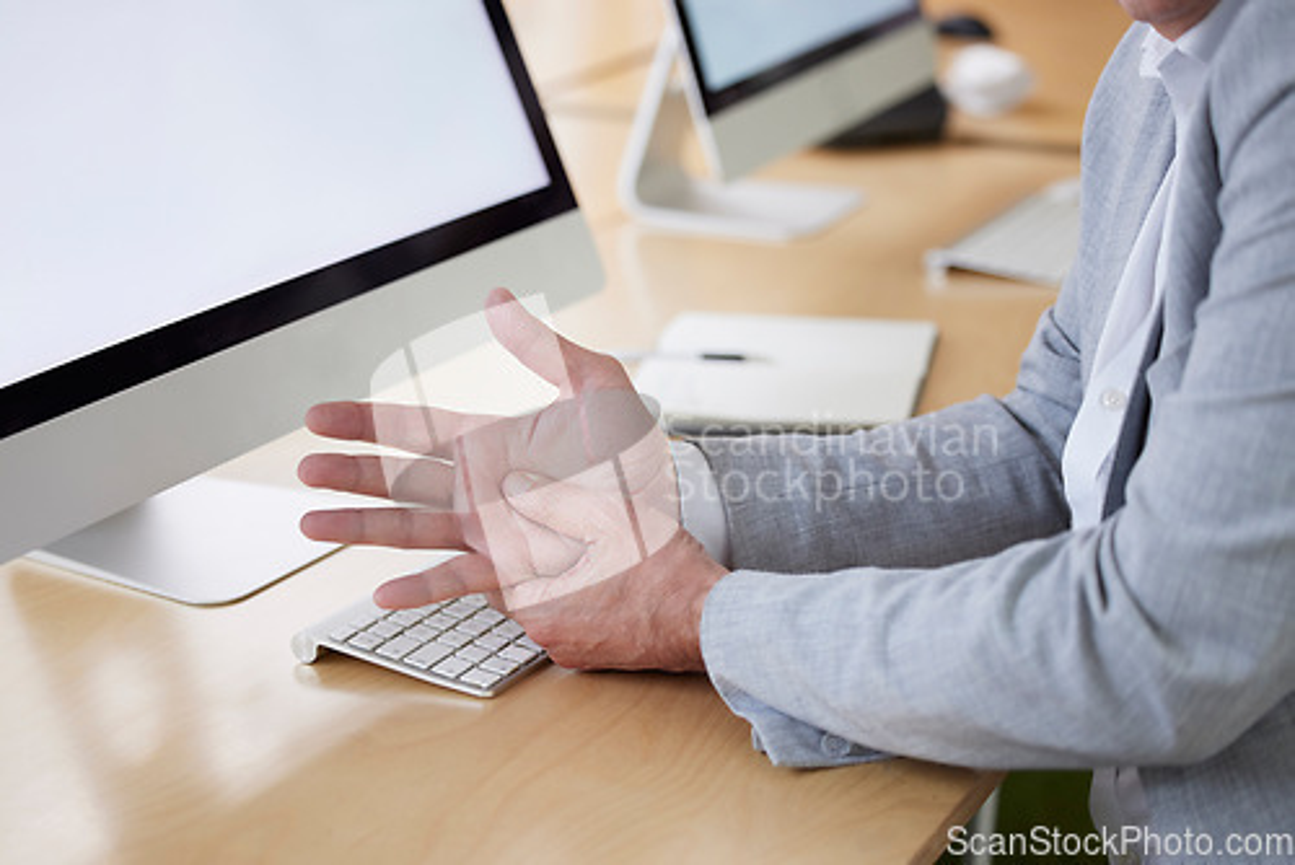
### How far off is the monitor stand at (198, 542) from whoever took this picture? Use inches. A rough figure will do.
About 51 inches from the camera.

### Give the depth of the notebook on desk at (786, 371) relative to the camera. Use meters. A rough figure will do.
Close to 1.50 meters.

